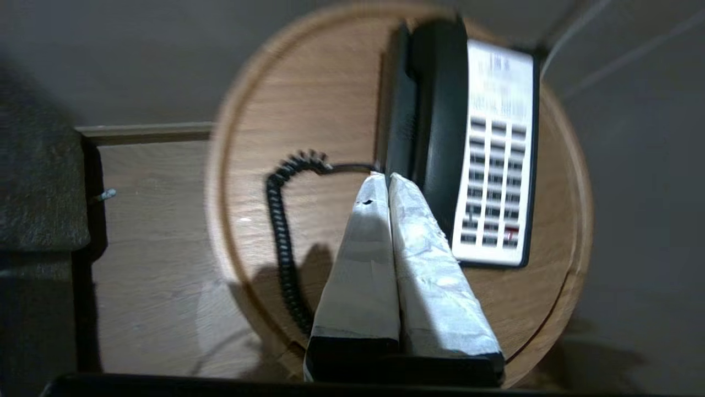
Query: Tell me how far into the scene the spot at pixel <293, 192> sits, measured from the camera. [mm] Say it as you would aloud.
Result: Three hundred twenty-four millimetres
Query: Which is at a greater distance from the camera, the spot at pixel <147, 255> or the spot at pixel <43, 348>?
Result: The spot at pixel <147, 255>
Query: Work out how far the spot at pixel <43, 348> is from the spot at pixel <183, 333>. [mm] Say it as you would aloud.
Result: Two hundred ninety-one millimetres
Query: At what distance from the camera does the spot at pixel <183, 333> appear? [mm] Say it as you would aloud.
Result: Eight hundred twenty-nine millimetres
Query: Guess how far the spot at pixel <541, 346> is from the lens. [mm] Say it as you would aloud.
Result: Three hundred sixty-two millimetres
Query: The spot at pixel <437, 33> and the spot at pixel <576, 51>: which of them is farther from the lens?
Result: The spot at pixel <576, 51>
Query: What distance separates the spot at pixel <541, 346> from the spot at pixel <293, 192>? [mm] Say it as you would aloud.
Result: Two hundred ninety-three millimetres
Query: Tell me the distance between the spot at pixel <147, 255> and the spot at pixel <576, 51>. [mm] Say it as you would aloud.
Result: One thousand fifty-six millimetres
